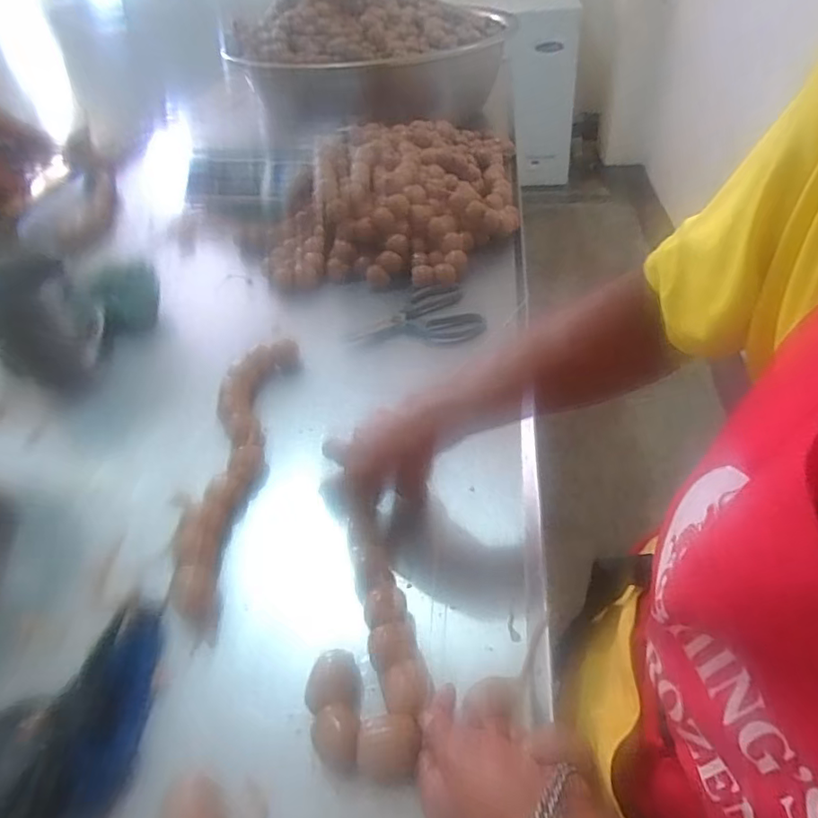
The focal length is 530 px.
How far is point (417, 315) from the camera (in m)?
0.750
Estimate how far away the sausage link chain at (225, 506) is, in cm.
57.3
